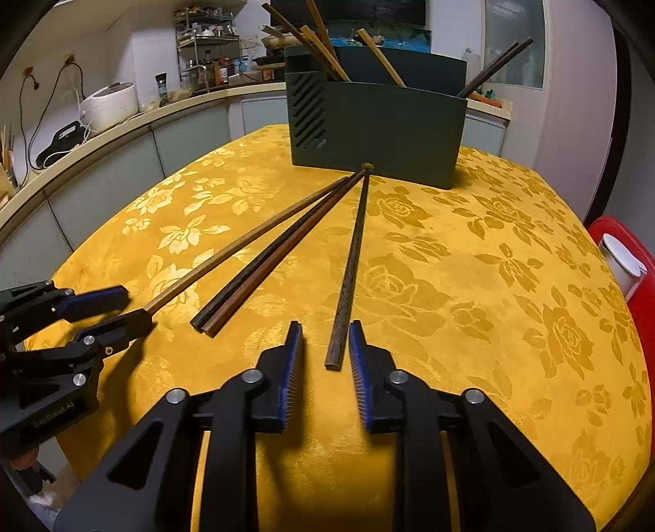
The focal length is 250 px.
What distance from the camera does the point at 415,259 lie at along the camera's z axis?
0.177 metres

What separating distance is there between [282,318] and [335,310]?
31mm

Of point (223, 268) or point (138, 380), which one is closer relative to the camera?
point (138, 380)

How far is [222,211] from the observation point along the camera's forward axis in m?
0.232

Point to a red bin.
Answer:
(642, 317)

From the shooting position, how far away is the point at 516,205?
252 mm

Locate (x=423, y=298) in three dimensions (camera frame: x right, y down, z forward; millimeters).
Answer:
(62, 19, 150)

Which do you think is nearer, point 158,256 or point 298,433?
point 298,433

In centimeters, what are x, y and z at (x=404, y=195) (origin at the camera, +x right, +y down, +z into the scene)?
(8.3, -7.8, 25.0)

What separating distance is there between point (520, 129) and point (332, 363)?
3.132ft

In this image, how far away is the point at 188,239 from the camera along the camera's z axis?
20.0 cm

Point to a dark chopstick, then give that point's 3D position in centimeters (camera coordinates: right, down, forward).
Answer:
(352, 261), at (1.8, -0.5, 17.3)

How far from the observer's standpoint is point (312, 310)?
0.145 m

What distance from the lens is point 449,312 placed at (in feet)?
0.461

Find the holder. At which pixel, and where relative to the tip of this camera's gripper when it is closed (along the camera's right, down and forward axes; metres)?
(376,123), offset (0.056, -0.199, 0.115)

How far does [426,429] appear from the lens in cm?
5.1

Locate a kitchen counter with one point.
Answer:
[124,127]

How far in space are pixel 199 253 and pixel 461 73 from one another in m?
0.338

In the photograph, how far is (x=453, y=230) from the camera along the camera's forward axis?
0.672 ft

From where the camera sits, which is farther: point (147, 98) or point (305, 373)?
point (147, 98)

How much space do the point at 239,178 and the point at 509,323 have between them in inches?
12.53
